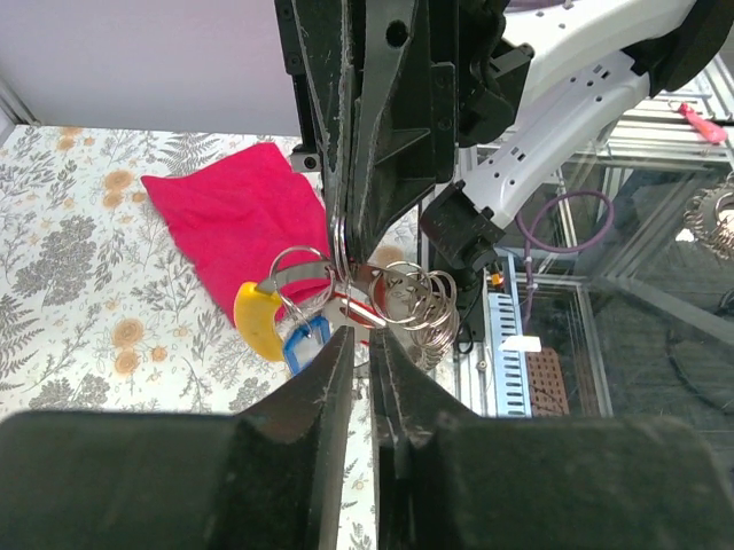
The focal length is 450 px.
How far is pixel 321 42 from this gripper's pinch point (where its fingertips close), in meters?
0.10

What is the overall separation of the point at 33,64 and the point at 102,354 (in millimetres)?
533

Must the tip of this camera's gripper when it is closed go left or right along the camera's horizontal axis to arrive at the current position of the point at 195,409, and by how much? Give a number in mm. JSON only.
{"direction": "left", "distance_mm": 198}

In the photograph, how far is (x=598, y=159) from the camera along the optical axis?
0.74m

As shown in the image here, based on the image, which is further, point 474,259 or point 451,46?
point 474,259

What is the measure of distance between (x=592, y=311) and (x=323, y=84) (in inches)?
32.35

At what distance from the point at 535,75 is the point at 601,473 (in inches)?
13.50

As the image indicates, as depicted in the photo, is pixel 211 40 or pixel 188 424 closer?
pixel 188 424

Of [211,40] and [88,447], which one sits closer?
[88,447]

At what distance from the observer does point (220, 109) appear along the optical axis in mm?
782

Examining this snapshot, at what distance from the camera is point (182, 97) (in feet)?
2.51

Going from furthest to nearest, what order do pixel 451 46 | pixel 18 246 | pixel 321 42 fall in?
pixel 18 246
pixel 451 46
pixel 321 42

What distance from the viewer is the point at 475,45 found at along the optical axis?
269 mm

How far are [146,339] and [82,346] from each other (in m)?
0.08

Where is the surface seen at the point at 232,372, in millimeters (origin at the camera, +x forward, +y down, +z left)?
(537, 111, 166)

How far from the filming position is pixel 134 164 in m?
0.72

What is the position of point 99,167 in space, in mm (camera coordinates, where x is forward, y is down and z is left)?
(718, -184, 440)

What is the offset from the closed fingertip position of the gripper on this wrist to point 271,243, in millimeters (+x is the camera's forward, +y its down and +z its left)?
(455, -69, 130)

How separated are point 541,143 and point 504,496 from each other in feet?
1.55

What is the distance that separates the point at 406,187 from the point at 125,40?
0.72 metres

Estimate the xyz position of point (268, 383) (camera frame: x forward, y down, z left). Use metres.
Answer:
(0.093, 0.021, 0.021)

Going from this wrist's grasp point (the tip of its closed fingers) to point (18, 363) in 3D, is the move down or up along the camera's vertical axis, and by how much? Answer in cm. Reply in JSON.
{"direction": "down", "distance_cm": 8.3}

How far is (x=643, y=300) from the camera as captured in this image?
0.75 meters

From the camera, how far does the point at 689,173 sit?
750 mm

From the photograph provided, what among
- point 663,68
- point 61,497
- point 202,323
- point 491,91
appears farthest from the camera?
point 202,323

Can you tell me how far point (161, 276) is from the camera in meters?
0.61

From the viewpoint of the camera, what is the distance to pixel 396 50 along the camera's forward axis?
0.15 meters
